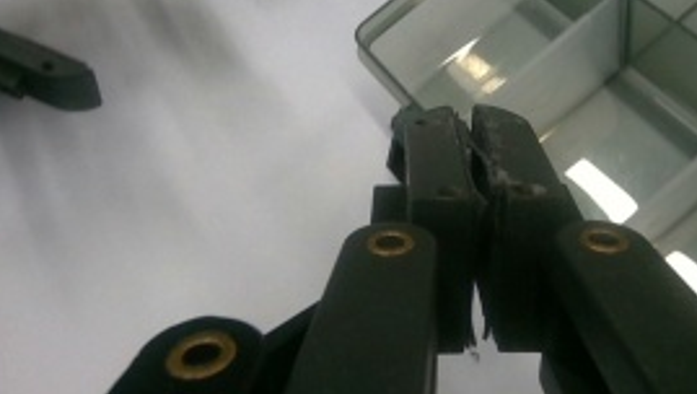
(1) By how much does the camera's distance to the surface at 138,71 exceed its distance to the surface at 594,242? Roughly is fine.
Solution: 20cm.
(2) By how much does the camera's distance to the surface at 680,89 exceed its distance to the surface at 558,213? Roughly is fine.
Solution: 8cm.
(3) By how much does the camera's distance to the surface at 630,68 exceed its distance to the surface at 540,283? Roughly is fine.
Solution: 9cm.
